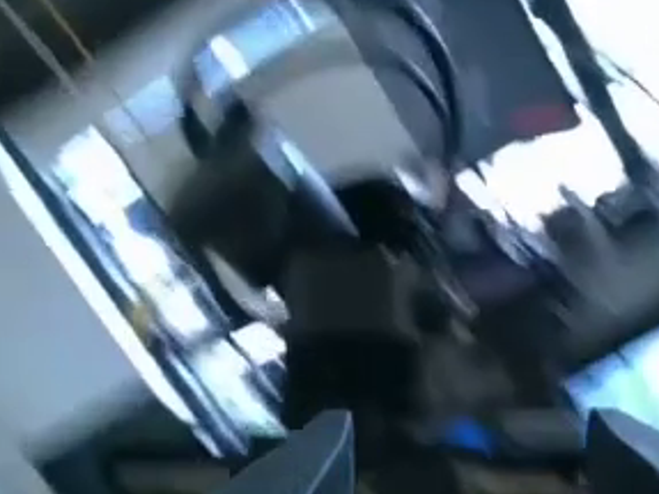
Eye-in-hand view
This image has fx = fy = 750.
distance camera point [14, 446]
[m] Roughly is fine. Leave out the unit.
2.9

How far is point [513, 106] from where the picture was taken? [m] Roughly is fine. Leave out the unit.
1.8

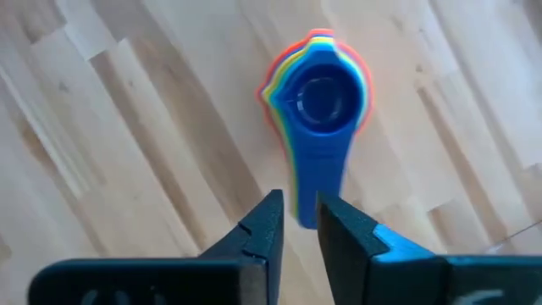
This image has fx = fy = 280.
distance camera point [337, 125]
[m] Roughly is fine. Leave out the unit.
0.2

How far is point [185, 216] from where the picture was taken? [m] Roughly is fine. Leave out the unit.
0.3

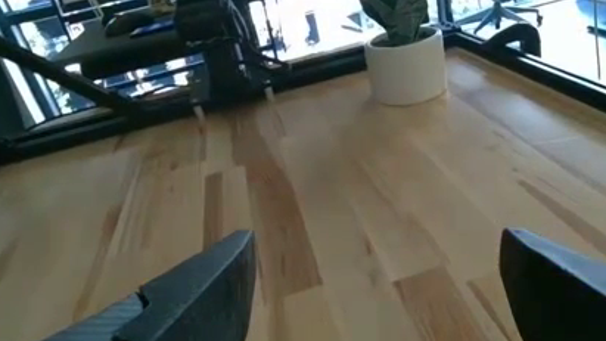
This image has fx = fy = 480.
distance camera point [96, 62]
[m] Roughly is fine. Leave out the unit.
1.0

How far is point [198, 133] from where the picture was taken? [m] Roughly is fine. Leave out the unit.
0.7

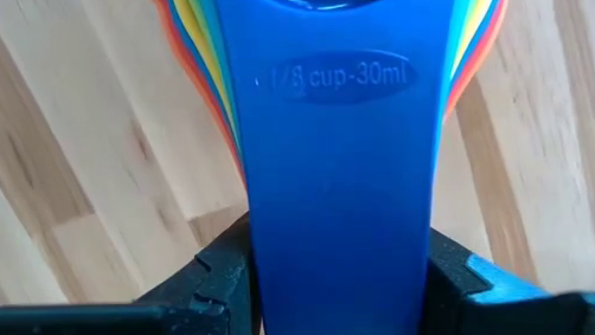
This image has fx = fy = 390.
distance camera point [494, 227]
[m] Roughly is fine. Leave out the unit.
0.2

